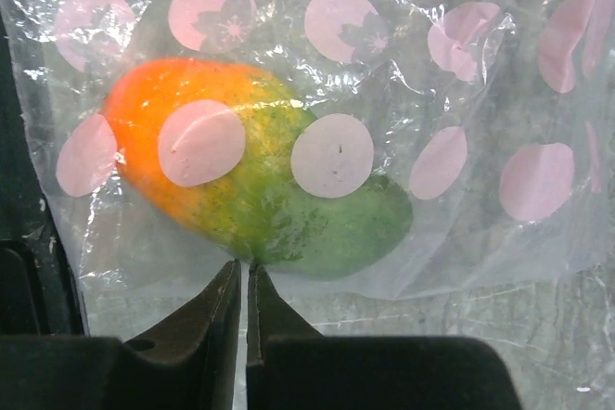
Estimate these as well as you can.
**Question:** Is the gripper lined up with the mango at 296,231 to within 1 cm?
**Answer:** no

